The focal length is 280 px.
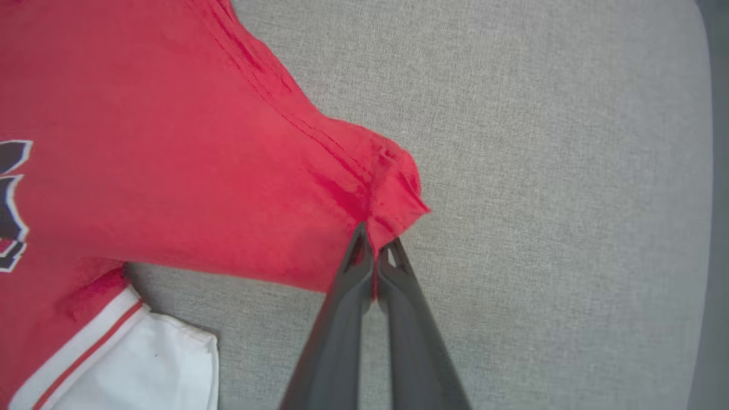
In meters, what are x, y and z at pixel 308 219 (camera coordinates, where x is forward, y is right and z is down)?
(0.165, -0.031, 0.009)

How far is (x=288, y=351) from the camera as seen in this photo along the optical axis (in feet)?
0.548

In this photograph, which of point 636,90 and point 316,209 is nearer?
point 316,209

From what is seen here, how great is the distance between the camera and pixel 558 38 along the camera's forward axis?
0.641 feet

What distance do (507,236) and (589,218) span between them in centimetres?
5.9

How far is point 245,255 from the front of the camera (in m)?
0.161

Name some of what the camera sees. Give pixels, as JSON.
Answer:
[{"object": "garment", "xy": [393, 193]}]

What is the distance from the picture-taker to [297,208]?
6.52 inches

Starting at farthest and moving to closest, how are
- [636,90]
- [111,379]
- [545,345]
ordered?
[636,90]
[545,345]
[111,379]

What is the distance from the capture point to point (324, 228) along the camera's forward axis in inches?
6.45

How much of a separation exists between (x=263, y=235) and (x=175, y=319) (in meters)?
0.071

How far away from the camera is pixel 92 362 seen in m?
0.138

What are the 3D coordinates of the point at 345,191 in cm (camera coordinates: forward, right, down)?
(16.4, -1.0, -0.7)

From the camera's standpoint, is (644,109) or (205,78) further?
(644,109)

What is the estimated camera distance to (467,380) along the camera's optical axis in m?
0.169

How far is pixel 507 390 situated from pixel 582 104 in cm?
19.7

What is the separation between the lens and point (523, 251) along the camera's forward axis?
0.176 m

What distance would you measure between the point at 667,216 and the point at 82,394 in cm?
37.7
